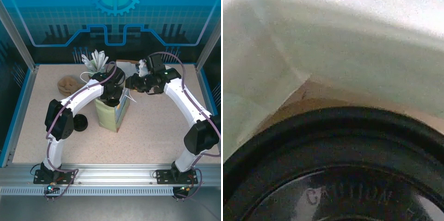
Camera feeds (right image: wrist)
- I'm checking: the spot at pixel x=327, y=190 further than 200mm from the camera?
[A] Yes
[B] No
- B
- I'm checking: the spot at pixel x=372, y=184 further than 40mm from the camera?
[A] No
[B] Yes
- B
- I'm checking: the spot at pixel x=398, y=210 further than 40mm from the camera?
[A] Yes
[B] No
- A
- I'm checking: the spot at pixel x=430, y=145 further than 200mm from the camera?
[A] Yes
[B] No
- B
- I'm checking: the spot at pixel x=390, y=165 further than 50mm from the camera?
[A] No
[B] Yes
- B
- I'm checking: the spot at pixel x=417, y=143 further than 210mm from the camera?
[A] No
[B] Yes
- A
